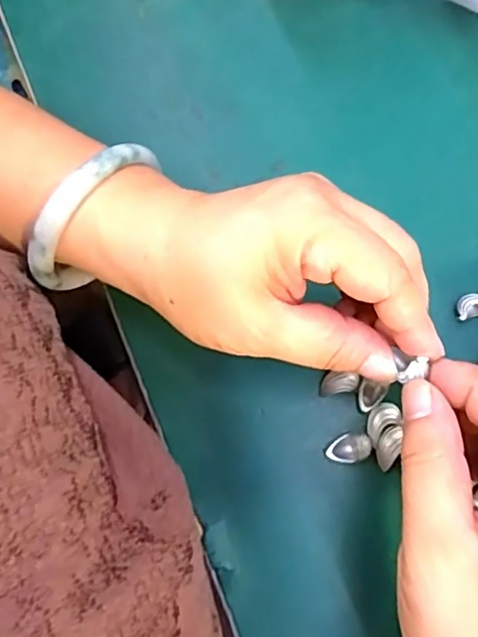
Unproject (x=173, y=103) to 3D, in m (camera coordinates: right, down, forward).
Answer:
(-0.038, -0.126, 0.314)

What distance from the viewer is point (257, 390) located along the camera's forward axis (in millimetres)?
284

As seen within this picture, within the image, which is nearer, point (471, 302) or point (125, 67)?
point (471, 302)

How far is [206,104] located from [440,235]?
0.154 meters

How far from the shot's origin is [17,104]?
23.9cm

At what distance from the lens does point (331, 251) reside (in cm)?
18.0

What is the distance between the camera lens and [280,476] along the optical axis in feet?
0.903

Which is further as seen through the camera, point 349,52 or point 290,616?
point 349,52

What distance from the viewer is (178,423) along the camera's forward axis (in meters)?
0.282

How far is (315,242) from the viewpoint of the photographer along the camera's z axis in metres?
0.180

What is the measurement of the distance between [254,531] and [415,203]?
0.589ft

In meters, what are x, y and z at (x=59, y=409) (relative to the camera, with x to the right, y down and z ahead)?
(-0.056, 0.027, 0.202)

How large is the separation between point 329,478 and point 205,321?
0.113 meters

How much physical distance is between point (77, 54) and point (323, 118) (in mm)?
155

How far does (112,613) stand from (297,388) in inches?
5.18

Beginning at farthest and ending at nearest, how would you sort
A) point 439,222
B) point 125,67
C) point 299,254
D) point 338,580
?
point 125,67 → point 439,222 → point 338,580 → point 299,254

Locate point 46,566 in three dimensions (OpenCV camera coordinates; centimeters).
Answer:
(-4.8, 6.1, 17.2)

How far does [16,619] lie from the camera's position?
16.2cm

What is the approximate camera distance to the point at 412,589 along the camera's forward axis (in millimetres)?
181

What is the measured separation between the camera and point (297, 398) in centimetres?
28.1

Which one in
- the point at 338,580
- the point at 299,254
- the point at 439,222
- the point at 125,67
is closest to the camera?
the point at 299,254

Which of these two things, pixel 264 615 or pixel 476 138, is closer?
pixel 264 615

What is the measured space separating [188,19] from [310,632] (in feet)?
1.078
